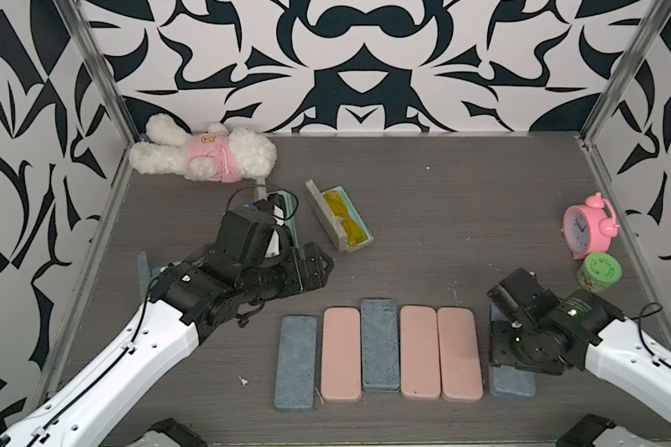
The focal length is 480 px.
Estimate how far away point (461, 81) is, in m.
1.161
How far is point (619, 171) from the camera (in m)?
1.162
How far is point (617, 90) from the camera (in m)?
1.136
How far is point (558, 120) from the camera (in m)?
1.238
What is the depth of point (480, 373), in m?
0.832
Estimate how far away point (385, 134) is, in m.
1.278
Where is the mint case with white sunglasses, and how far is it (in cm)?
(379, 317), 88.8 cm
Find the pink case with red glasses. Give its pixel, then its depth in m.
(340, 326), 0.877 m
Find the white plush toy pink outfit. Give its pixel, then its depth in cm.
(233, 154), 107.1 cm
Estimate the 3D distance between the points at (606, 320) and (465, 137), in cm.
72.3
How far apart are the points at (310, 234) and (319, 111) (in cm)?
34.8
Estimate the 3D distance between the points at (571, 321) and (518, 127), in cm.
79.3
